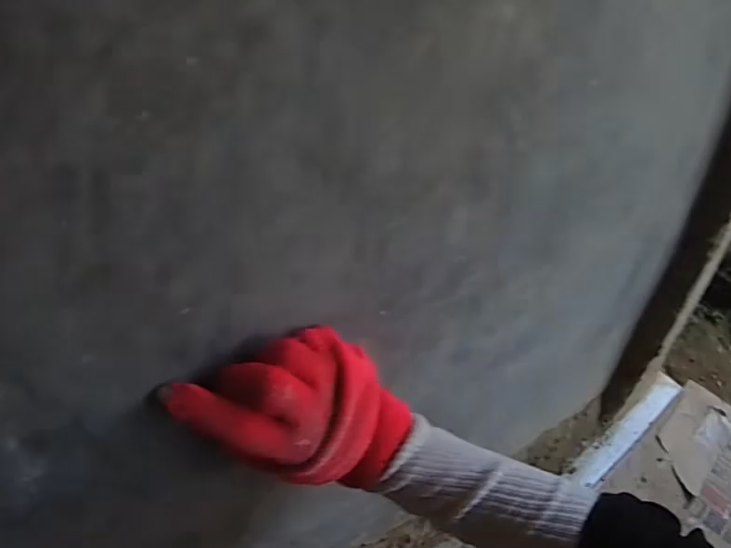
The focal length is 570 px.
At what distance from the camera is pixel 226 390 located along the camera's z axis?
0.903 feet

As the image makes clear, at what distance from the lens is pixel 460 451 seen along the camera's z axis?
0.347 m

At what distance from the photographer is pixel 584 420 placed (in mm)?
860

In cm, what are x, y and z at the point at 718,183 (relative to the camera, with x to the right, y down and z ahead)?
(48.7, -10.8, 66.9)

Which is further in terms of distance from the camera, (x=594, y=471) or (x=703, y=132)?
(x=594, y=471)

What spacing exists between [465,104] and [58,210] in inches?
8.13

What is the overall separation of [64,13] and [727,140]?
2.463 feet

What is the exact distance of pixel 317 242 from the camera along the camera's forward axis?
11.15 inches

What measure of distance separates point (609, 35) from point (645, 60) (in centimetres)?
7.1

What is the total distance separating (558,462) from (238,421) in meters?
0.708

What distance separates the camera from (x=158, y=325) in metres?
0.253

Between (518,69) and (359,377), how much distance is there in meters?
0.194

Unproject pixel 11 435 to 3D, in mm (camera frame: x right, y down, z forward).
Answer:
(-172, 87, 235)

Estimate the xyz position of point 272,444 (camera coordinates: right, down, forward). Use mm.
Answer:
(-46, 87, 279)

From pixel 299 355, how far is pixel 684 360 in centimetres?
116.8

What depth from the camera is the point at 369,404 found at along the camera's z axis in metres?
0.331

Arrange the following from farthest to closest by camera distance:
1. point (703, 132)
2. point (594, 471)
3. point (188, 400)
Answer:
1. point (594, 471)
2. point (703, 132)
3. point (188, 400)

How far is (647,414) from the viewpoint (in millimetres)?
929

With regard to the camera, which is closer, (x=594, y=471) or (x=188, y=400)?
(x=188, y=400)

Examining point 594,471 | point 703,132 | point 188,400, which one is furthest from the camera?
point 594,471

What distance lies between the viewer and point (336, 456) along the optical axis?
0.306 meters

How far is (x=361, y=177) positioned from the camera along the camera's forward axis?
0.905 ft
